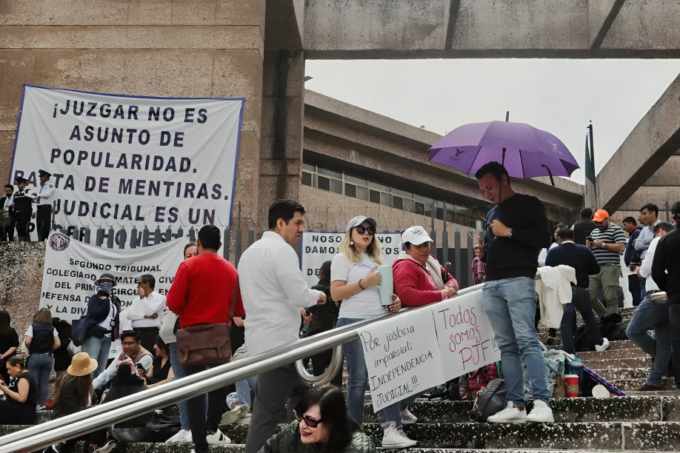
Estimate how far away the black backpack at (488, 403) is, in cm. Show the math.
Endpoints: (470, 418), (506, 387)
Physical size ≈ 32.5 cm
Size in pixels = √((506 − 470)² + (418 − 387)²) = 48 px
Focal length ≈ 820 px
Distance = focal length × physical size ÷ size in pixels = 820 × 32.5 ÷ 48 = 555.2 cm
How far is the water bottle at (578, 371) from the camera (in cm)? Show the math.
Endpoints: (580, 360), (579, 395)
Physical size ≈ 28.3 cm
Size in pixels = √((580 − 579)² + (395 − 360)²) = 35 px
Distance = focal length × physical size ÷ size in pixels = 820 × 28.3 ÷ 35 = 663.0 cm
